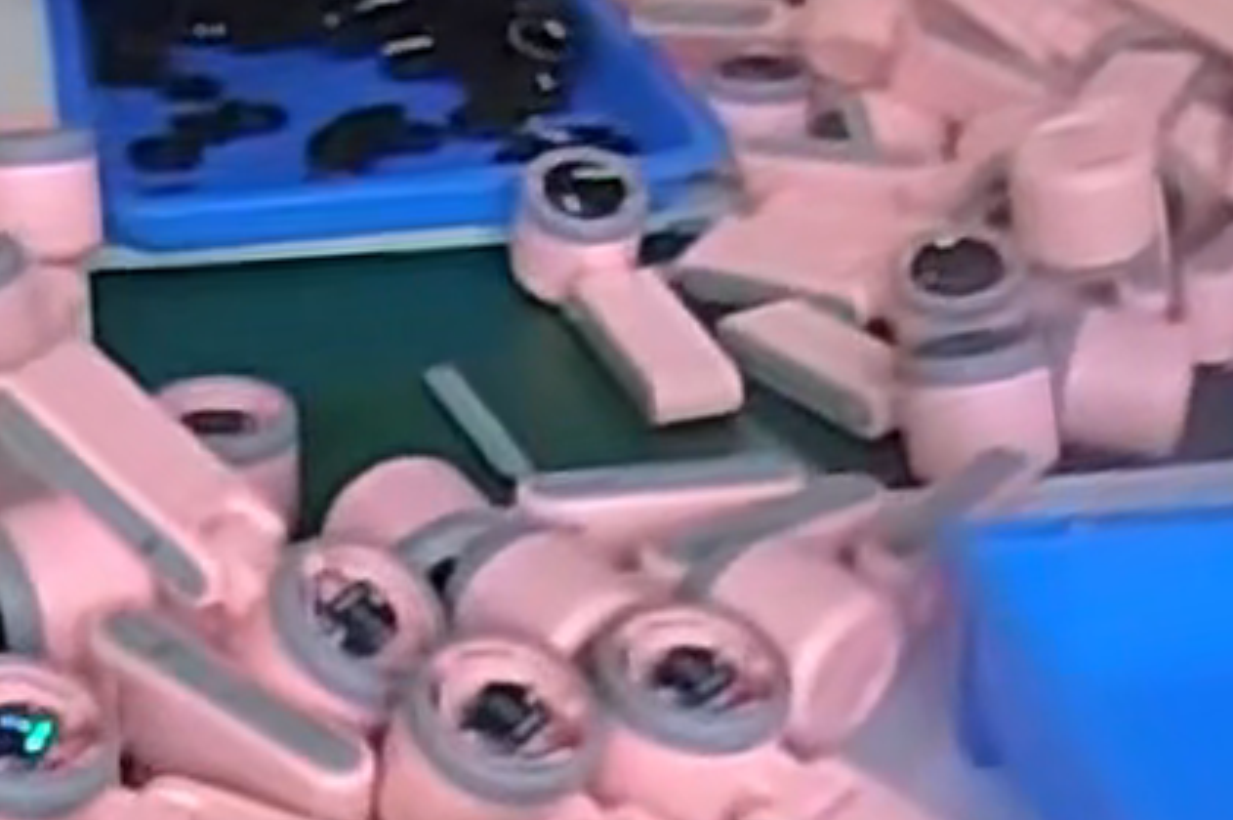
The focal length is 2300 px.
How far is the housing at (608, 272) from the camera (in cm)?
100.2
